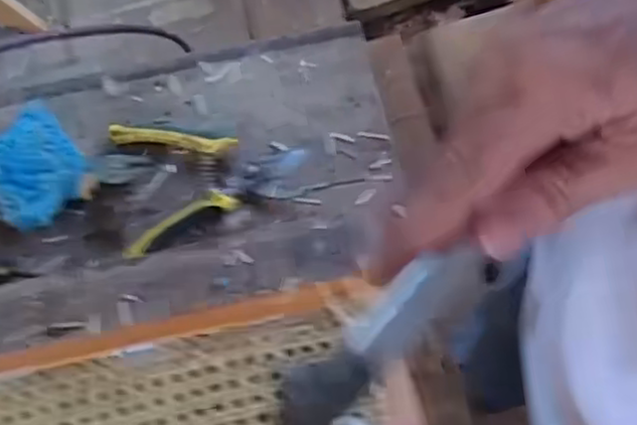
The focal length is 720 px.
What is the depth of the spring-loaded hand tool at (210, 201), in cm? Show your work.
Edge pixels: (125, 257), (306, 151)
Real size parallel to the image plane ≈ 19.3 cm
Size in pixels = sqrt((306 - 125)^2 + (257 - 151)^2) = 210 px
Distance = focal length * real size / size in pixels = 720 * 19.3 / 210 = 66.2 cm
